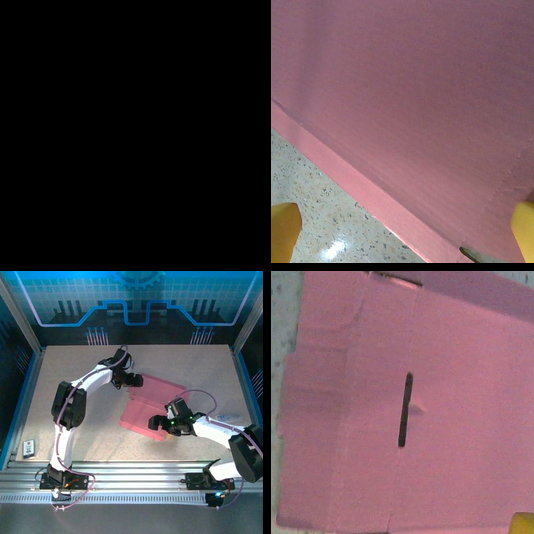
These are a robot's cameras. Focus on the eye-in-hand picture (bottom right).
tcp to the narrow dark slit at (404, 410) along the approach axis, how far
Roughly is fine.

8 centimetres

